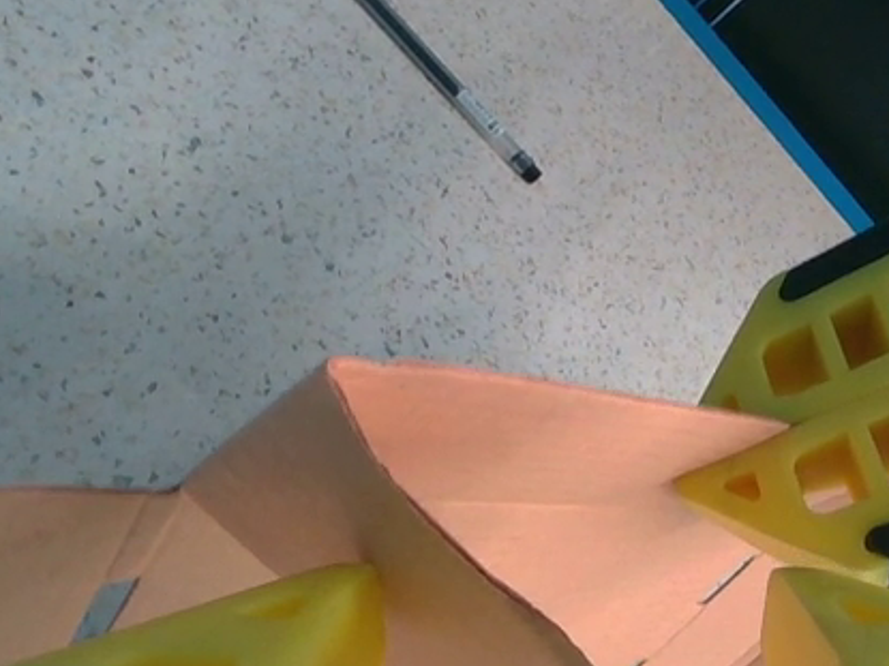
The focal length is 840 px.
**Current distance from fingertips to the paper box near (x=564, y=602), in inches?**
3.4 inches

